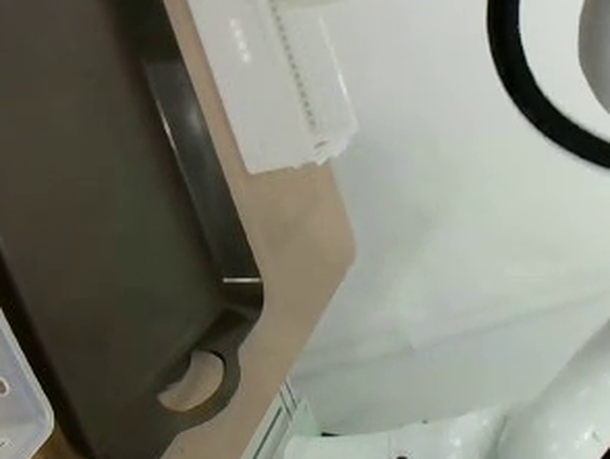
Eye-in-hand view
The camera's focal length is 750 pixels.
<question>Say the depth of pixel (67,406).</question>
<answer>Around 14.6 inches</answer>
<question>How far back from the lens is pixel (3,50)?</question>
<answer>Around 16.4 inches</answer>
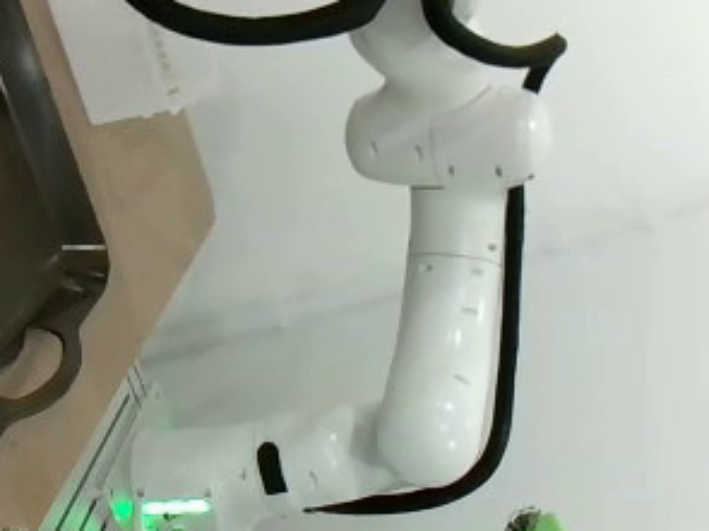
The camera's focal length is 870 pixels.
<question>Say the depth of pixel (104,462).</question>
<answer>Around 36.3 inches</answer>
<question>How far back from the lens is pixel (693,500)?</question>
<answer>Around 77.2 inches</answer>
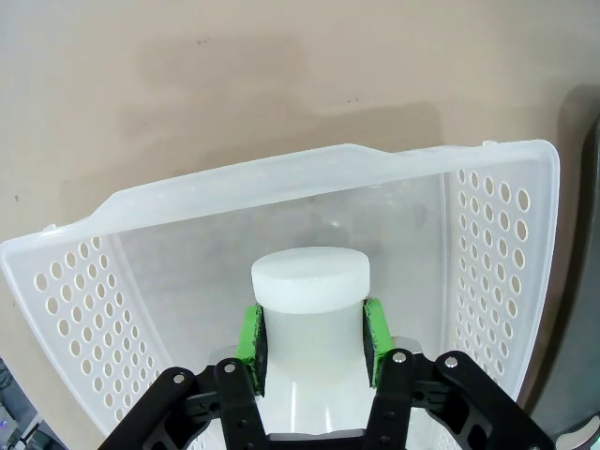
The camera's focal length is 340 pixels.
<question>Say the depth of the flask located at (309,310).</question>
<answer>Around 5.1 inches</answer>
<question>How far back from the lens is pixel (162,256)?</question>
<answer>Around 6.9 inches</answer>
